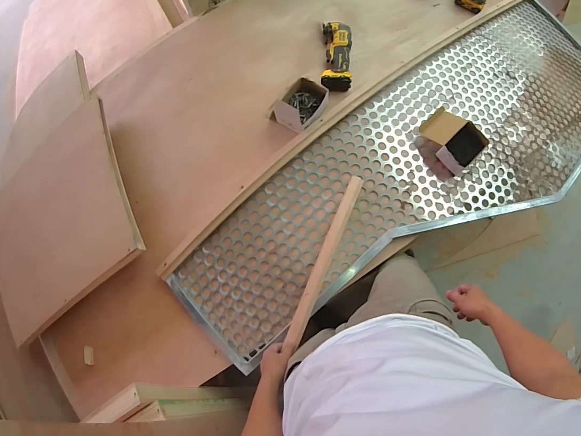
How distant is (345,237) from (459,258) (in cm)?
80.5

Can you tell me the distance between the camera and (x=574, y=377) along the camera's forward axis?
26.8 centimetres

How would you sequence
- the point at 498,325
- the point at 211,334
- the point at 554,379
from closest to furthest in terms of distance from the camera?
the point at 554,379
the point at 498,325
the point at 211,334

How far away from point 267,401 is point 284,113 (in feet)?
2.205

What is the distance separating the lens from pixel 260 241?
0.867 m

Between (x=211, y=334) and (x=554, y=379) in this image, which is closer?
(x=554, y=379)

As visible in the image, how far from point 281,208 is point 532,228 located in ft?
4.260

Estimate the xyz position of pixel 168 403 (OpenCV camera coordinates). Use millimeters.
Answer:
(-302, 407, 624)

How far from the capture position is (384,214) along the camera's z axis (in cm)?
83.9

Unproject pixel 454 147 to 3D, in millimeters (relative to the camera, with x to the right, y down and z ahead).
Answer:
(450, -207, 814)

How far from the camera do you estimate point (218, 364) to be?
815mm

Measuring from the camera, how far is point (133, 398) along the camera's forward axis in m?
0.577

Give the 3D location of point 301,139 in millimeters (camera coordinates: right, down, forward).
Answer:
(24, -208, 855)

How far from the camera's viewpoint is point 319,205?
85.9 centimetres

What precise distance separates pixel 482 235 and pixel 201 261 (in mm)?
1202

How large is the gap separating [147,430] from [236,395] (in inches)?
19.67

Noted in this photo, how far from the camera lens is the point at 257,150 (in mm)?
891

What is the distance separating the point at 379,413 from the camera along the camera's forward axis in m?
0.256

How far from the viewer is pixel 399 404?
25.8 cm

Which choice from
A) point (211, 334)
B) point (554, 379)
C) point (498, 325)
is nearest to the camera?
point (554, 379)

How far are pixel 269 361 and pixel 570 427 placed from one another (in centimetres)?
62.2

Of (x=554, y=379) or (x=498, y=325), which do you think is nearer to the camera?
(x=554, y=379)
